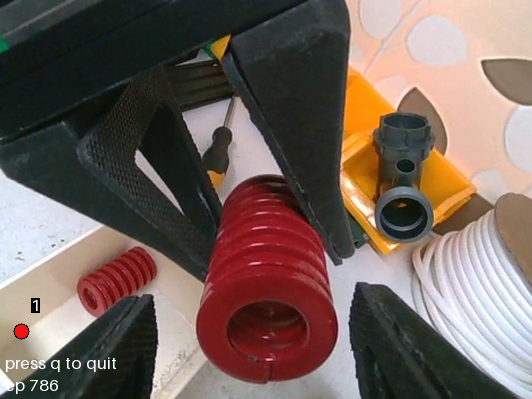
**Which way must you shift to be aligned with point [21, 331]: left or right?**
left

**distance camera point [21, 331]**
around 28.0 cm

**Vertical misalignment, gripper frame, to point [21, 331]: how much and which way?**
down 15.3 cm

